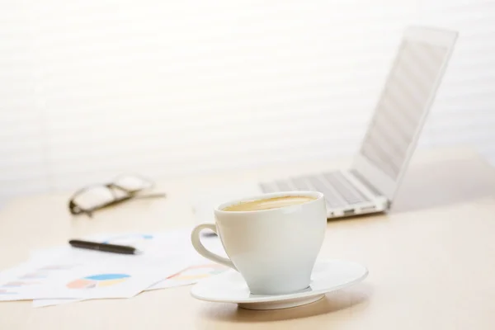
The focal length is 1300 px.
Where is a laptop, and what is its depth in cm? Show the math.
Pixel: (379, 135)
Edge pixels: (211, 219), (456, 34)
Apparent size = sqrt((456 - 211)^2 + (219 - 34)^2) = 307 px
Actual size: about 37.4 cm
Depth = focal length * actual size / apparent size = 1300 * 37.4 / 307 = 158.4 cm
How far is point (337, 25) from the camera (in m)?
2.45
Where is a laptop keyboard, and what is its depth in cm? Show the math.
Pixel: (322, 185)
Edge pixels: (261, 183), (369, 199)
Apparent size = sqrt((369 - 261)^2 + (199 - 183)^2) = 109 px
Actual size: about 13.9 cm
Depth = focal length * actual size / apparent size = 1300 * 13.9 / 109 = 165.8 cm
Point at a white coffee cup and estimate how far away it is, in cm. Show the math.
Pixel: (271, 242)
Edge pixels: (195, 247), (323, 238)
Apparent size = sqrt((323 - 195)^2 + (247 - 238)^2) = 128 px
Actual size: about 11.4 cm
Depth = focal length * actual size / apparent size = 1300 * 11.4 / 128 = 115.8 cm
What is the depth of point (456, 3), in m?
2.45
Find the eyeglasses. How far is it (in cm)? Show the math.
Pixel: (110, 194)
Edge pixels: (68, 205), (153, 184)
Apparent size = sqrt((153 - 68)^2 + (205 - 184)^2) = 88 px
Actual size: about 12.4 cm
Depth = focal length * actual size / apparent size = 1300 * 12.4 / 88 = 183.2 cm
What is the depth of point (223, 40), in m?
2.46
